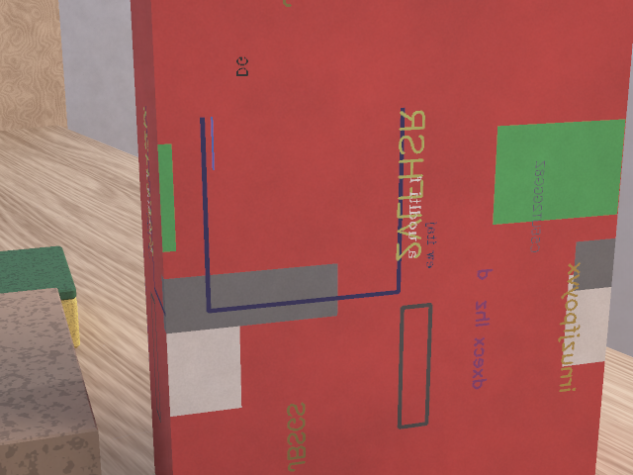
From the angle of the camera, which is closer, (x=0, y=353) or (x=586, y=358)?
(x=586, y=358)

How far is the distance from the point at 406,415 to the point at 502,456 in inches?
1.87

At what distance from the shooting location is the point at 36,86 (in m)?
1.21

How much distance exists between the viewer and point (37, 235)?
30.25 inches

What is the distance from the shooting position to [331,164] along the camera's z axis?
1.115 feet

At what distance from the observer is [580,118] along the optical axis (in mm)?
362

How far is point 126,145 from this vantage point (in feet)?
13.71

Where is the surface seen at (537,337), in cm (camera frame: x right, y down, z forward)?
(8.5, 3.9, 38.3)

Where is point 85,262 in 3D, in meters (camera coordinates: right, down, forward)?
(-0.163, 0.018, 0.701)

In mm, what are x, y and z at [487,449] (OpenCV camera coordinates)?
(67, 83, 390)

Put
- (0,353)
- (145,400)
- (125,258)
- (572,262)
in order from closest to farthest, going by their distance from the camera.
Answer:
(572,262) → (0,353) → (145,400) → (125,258)

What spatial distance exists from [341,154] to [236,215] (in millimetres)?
41

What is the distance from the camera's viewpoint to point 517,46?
0.35 meters

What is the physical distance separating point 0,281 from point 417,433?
0.28 m

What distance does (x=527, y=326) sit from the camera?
380 millimetres

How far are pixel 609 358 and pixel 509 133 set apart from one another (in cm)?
22.7

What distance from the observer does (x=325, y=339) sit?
35.7cm

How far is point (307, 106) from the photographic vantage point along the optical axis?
0.33 metres

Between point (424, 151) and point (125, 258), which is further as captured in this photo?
point (125, 258)

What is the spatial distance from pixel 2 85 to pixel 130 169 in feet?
0.97

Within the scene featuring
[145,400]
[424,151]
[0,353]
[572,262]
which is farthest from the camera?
[145,400]

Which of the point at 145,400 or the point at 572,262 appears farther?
the point at 145,400

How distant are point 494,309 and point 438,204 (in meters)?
0.05
